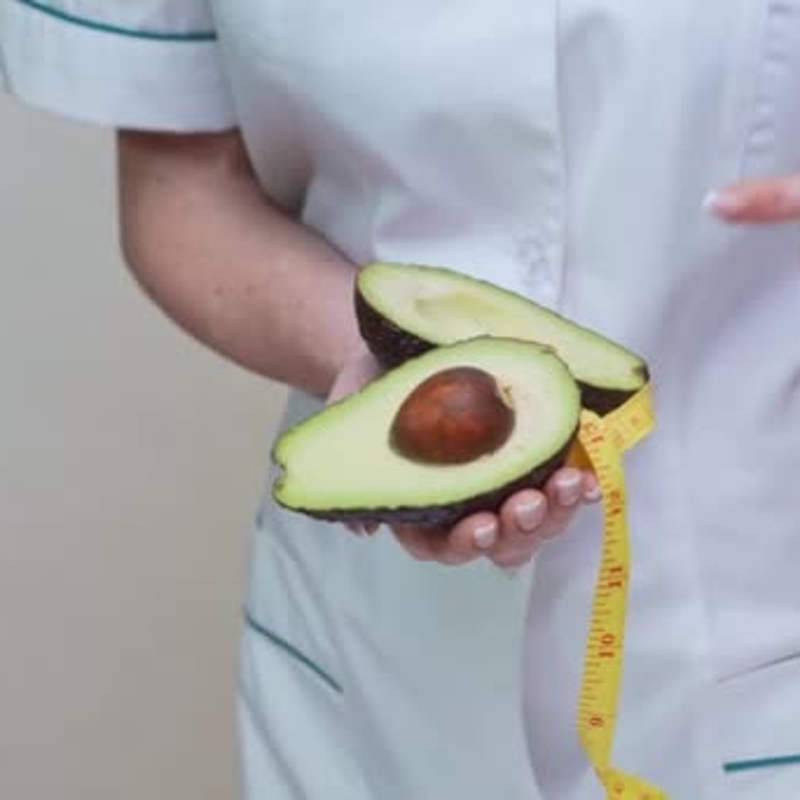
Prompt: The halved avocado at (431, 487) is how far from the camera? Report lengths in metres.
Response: approx. 1.029 metres

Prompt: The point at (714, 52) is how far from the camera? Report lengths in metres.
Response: approx. 1.117 metres

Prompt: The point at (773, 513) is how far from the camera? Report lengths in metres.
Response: approx. 1.176 metres

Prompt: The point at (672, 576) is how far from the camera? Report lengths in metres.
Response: approx. 1.166 metres

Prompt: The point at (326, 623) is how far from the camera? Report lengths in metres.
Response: approx. 1.223 metres

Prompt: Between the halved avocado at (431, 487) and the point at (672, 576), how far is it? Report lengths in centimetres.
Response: approx. 16.4 centimetres

